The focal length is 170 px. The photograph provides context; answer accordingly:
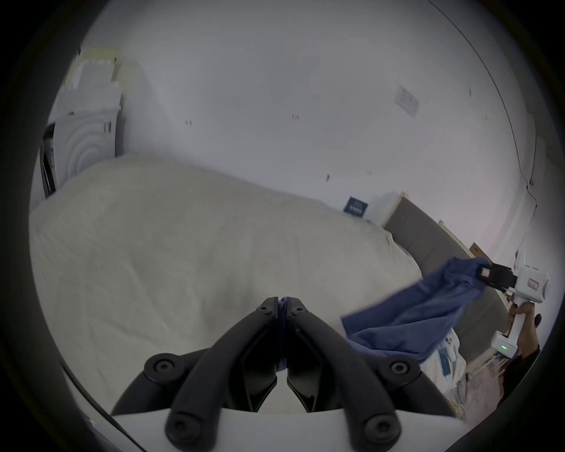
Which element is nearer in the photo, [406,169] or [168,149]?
[168,149]

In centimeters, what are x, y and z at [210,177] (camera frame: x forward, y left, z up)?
(85.3, 40.7, 27.4)

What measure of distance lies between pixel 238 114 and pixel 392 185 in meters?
1.202

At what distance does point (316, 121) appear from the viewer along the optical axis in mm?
867

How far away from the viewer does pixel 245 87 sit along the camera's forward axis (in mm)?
737

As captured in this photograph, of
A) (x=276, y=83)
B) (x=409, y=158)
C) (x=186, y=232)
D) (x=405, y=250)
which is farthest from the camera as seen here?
(x=409, y=158)

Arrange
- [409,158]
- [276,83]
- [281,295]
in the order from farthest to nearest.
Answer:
[409,158], [276,83], [281,295]

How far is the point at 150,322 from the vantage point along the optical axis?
0.228 meters

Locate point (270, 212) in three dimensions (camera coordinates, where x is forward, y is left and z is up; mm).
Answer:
(749, 58, 63)

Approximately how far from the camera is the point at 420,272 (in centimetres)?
70.8

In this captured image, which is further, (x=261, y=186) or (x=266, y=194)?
(x=261, y=186)

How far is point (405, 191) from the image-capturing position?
112.1cm

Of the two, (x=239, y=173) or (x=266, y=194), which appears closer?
(x=266, y=194)

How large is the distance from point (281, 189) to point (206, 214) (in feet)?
2.080

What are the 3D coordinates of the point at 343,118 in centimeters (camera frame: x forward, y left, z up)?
(85.2, -37.7, 66.9)

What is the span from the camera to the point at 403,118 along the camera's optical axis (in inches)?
31.80

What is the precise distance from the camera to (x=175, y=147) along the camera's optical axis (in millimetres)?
897

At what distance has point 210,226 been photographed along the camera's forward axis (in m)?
0.525

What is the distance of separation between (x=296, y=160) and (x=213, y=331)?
0.986 meters

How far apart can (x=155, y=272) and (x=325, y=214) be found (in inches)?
34.57

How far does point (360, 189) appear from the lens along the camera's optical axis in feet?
3.657

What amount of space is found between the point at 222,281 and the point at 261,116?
91.3 centimetres

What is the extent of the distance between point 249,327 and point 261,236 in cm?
51.2
